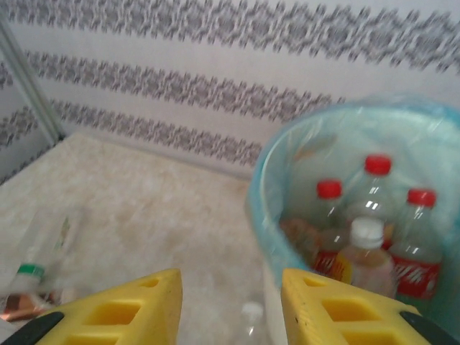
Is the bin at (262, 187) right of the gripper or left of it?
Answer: Right.
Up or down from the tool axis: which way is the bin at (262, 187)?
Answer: Down.
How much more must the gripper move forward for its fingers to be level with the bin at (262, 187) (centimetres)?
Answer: Approx. 14.7 centimetres.
